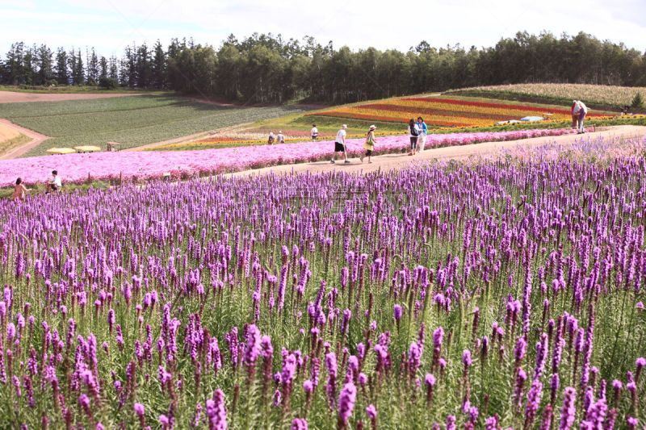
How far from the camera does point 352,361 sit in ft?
7.34

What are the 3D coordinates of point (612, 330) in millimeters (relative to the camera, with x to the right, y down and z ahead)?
(1910, 762, 4016)

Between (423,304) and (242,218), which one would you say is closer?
(423,304)

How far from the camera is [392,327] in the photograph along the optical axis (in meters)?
4.05

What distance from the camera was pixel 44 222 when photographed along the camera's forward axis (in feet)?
28.0

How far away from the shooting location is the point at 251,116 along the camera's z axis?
251ft

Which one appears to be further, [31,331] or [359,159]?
[359,159]

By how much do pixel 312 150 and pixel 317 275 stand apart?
21.4m

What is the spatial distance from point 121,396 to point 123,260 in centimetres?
353

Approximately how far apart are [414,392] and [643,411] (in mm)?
1242

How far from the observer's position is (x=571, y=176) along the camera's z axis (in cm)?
999

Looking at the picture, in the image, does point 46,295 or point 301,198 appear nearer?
point 46,295

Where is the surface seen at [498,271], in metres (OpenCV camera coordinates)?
(1.46, 0.47, 5.06)

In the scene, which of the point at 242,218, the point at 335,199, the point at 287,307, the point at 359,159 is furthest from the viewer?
the point at 359,159

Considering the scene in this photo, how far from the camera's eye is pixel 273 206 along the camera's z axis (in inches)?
334

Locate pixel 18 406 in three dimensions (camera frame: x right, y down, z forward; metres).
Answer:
(-1.47, 0.92, 2.94)

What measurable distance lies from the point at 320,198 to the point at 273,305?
5881 millimetres

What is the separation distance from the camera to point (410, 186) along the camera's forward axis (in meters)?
10.7

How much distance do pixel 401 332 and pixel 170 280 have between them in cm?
206

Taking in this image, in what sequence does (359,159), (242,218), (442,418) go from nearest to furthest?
(442,418), (242,218), (359,159)

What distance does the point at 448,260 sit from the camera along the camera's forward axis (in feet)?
16.2

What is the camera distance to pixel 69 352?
338cm

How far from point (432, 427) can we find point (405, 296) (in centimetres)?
159
